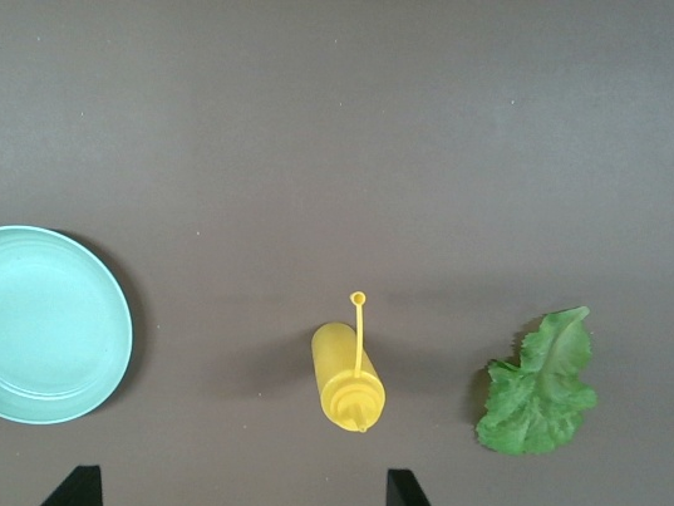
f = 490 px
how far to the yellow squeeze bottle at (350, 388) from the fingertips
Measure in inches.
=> 7.7 inches in a straight line.
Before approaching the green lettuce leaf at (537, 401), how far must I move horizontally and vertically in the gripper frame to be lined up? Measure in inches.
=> The alignment correction needed for the green lettuce leaf at (537, 401) in the gripper's frame is 11.1 inches to the right and 3.2 inches down.
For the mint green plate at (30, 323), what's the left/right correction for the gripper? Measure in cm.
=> Close to 23.7 centimeters to the left.
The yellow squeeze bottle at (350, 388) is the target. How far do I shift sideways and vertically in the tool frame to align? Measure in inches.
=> The in-plane displacement from the gripper axis to the yellow squeeze bottle at (350, 388) amounts to 2.5 inches to the right and 0.9 inches down.
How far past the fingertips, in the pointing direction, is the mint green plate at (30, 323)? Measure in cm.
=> Estimated 32.5 centimeters.
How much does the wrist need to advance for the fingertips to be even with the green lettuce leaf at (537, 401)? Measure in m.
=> About 0.329 meters.
